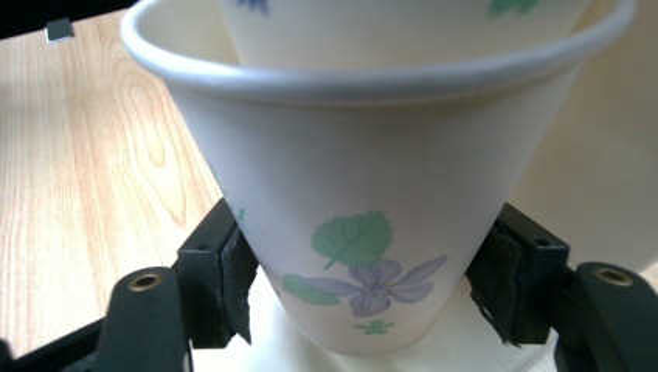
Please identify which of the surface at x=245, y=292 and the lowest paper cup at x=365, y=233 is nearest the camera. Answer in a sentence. The lowest paper cup at x=365, y=233 sits closer.
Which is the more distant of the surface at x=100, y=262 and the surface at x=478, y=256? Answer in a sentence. The surface at x=100, y=262 lies farther out.
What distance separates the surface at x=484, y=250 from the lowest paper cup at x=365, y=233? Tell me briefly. 0.045 m
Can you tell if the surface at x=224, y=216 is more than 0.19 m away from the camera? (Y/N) N
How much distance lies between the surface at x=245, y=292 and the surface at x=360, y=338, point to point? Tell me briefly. Looks like 0.030 m.
